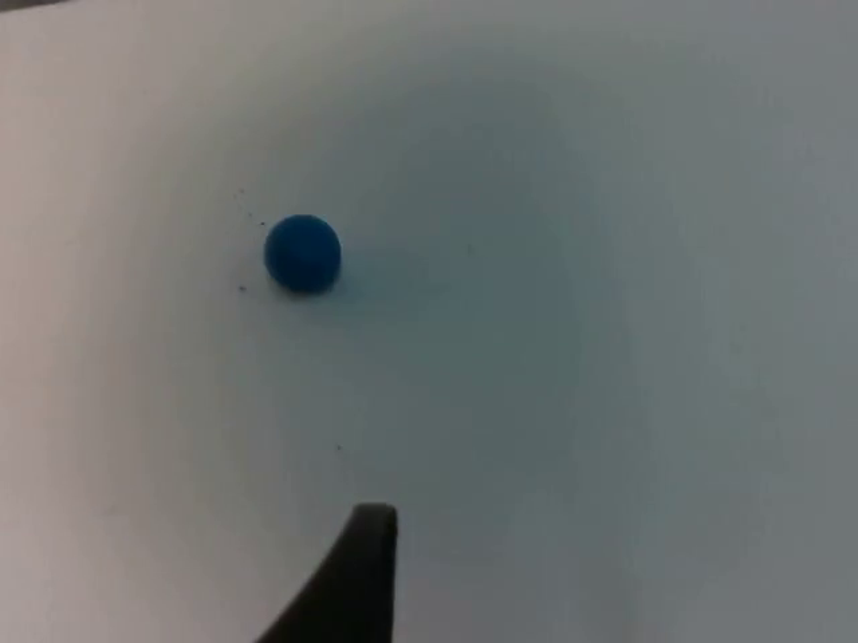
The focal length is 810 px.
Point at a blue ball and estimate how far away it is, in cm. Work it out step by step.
Location: (302, 247)
Opposite edges: (264, 253), (341, 253)
Apparent size = 341 - 264 = 77 px
Physical size: about 3.9 cm
Distance from the camera = focal length * physical size / apparent size = 810 * 3.9 / 77 = 41.0 cm
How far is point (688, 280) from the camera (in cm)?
43.1
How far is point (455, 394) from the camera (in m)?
0.41
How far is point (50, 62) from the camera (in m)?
0.54
